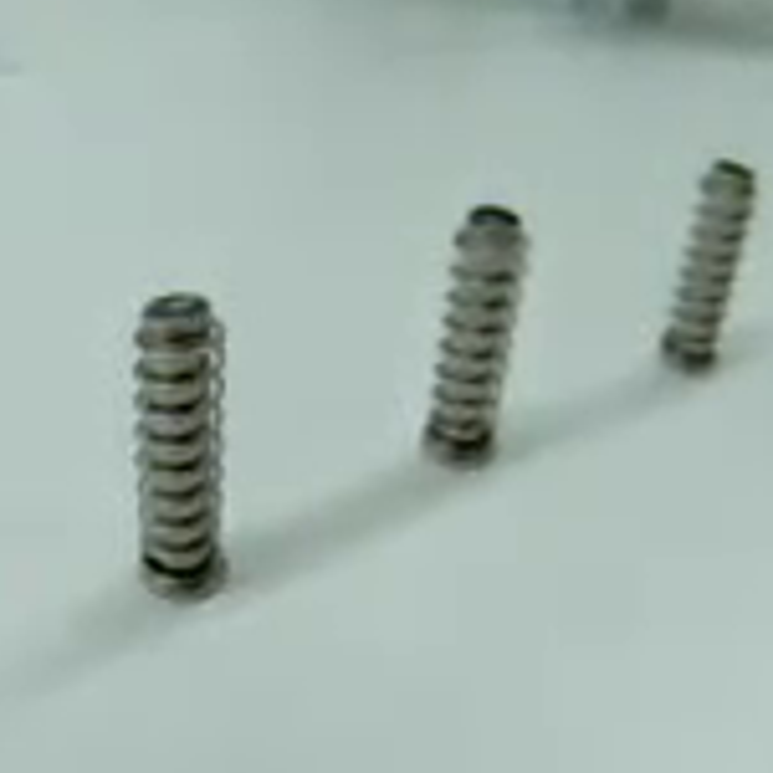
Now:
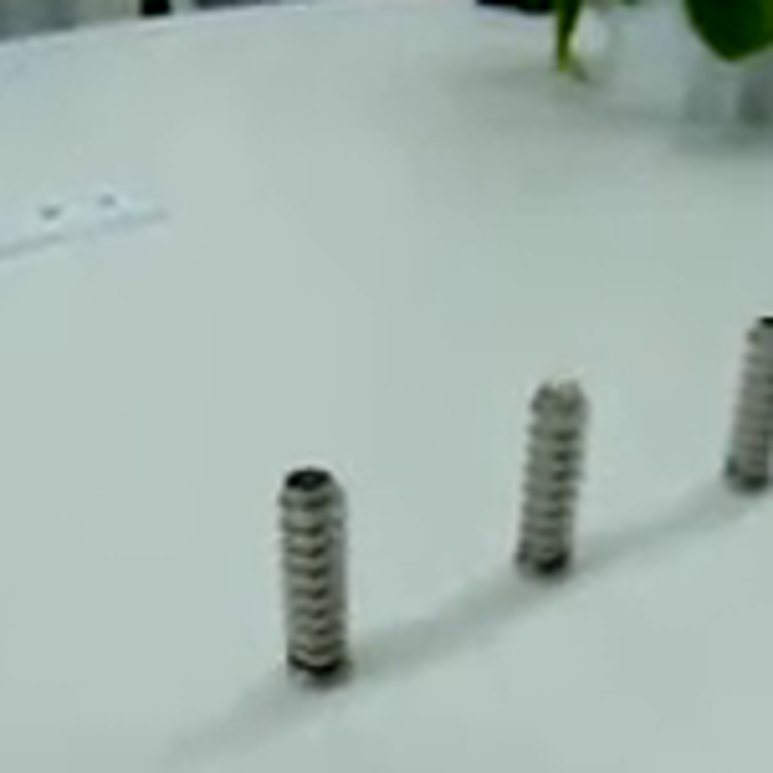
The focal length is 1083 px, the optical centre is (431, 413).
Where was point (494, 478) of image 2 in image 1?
[388, 355]
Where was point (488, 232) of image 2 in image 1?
[368, 98]
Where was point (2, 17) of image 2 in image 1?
out of view
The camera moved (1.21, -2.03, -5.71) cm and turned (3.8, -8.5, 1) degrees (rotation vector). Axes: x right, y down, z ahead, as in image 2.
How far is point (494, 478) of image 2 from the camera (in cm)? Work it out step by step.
In image 1: (388, 355)
Lens distortion: small
Corrected for the turn = (388, 355) rotated by (-3.8, 8.5, -1) degrees = (549, 426)
Parallax in x = 549 - 494 = 55 px
Pixels from centre = 549 - 431 = 118 px
Depth = (focal length * move right - pixels from centre * move ahead) / parallax = (1083 * 1.21 - 118 * (-5.71)) / 55 = (1310.43 - (-673.78)) / 55 = 1984.21 / 55 = 36.1 cm
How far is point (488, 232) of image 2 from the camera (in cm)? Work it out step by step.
In image 1: (368, 98)
Lens distortion: too large to triangulate
Depth: about 54.7 cm
